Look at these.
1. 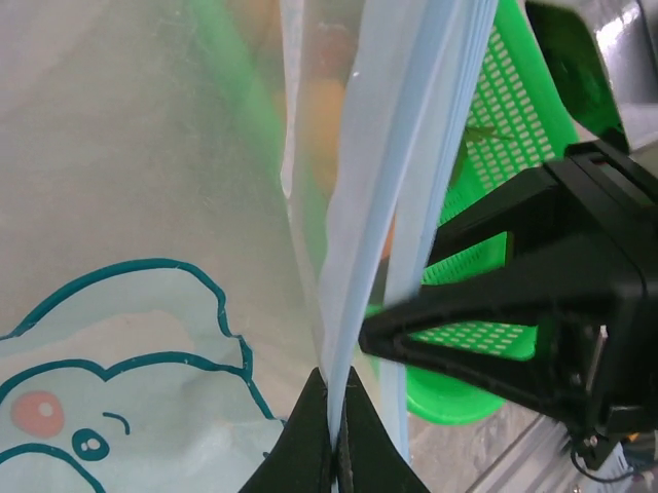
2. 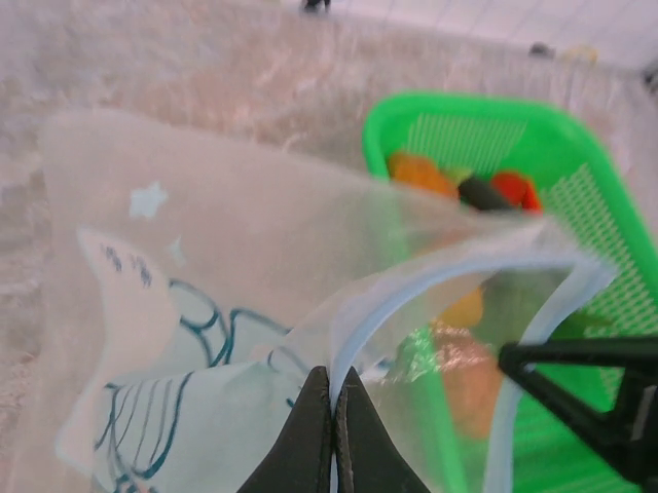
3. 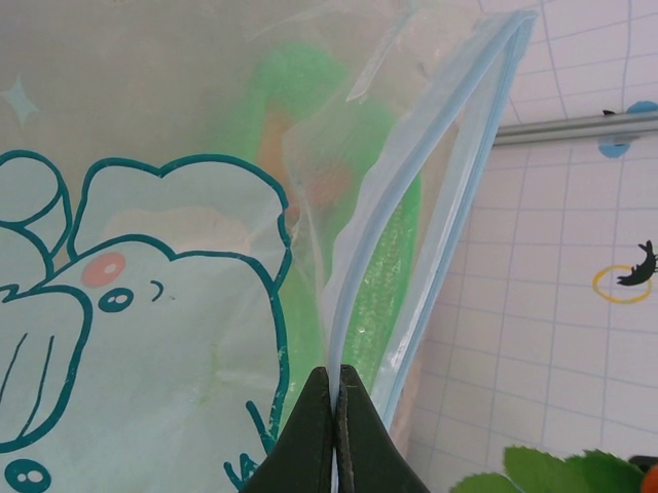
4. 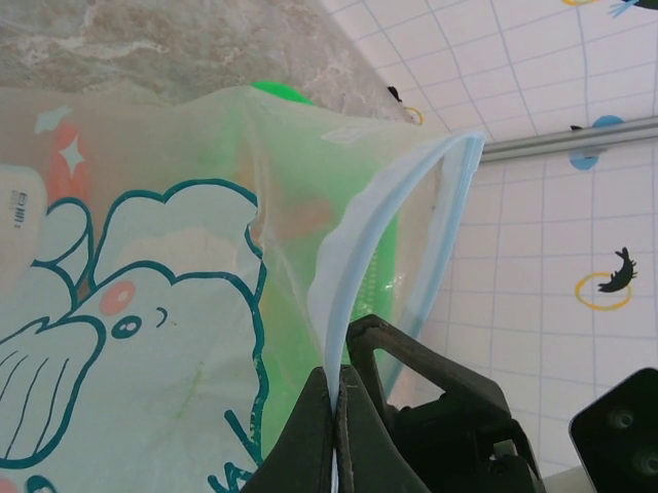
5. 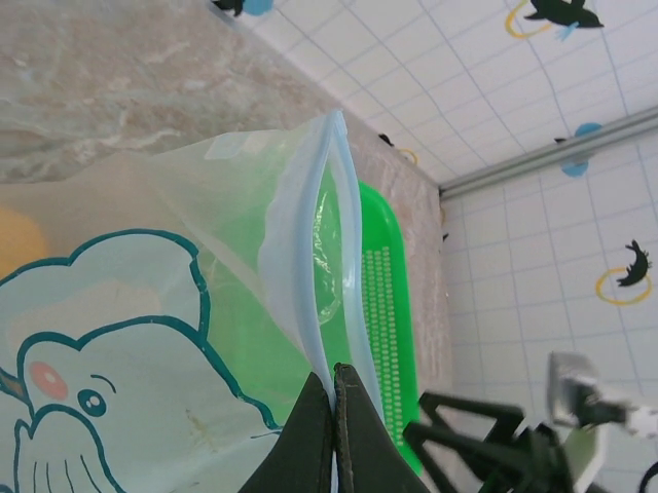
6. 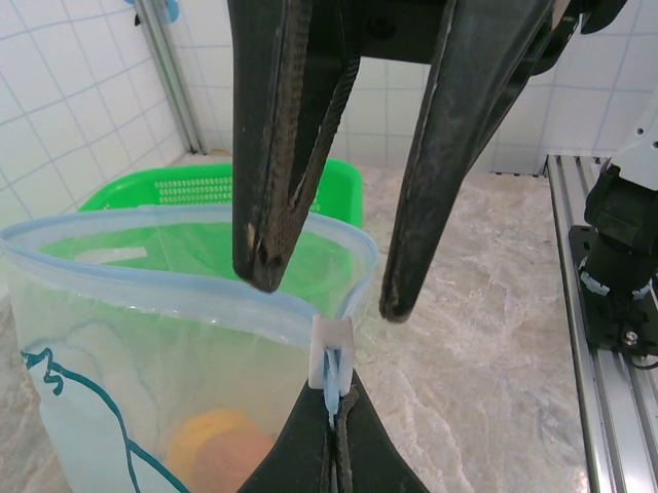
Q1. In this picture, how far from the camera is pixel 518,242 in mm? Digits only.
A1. 535

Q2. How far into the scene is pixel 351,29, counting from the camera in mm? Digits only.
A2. 101

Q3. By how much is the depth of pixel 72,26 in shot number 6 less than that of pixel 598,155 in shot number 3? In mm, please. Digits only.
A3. 107

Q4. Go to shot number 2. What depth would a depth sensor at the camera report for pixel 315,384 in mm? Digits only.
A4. 81

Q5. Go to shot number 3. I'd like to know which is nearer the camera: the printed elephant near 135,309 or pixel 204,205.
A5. printed elephant near 135,309

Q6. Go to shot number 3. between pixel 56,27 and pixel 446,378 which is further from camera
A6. pixel 446,378

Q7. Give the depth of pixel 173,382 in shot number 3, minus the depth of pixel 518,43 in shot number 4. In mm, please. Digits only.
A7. -338

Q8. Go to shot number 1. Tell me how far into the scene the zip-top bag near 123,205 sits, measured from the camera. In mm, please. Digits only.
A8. 254

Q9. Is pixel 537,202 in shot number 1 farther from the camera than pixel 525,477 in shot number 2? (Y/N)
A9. N

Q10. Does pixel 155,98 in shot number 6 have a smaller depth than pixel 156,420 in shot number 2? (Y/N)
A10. N

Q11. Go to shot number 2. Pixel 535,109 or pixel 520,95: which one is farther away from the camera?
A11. pixel 520,95

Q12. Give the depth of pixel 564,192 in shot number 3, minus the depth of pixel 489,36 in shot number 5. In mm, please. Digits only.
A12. 168

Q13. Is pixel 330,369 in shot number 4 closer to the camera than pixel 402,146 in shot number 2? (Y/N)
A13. Y

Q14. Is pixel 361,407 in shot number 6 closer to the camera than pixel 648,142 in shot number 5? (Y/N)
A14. Y

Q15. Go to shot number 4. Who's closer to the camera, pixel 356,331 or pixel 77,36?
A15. pixel 356,331

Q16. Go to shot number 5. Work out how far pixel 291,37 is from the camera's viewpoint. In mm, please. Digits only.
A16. 603

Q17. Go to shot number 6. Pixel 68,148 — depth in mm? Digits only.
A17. 658

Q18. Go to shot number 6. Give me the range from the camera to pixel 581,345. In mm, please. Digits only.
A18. 406

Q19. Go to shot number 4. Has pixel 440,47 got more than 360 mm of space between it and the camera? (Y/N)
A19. Y

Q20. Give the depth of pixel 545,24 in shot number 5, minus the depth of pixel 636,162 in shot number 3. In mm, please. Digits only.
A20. -134

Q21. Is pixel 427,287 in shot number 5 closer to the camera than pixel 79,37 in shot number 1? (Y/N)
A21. N

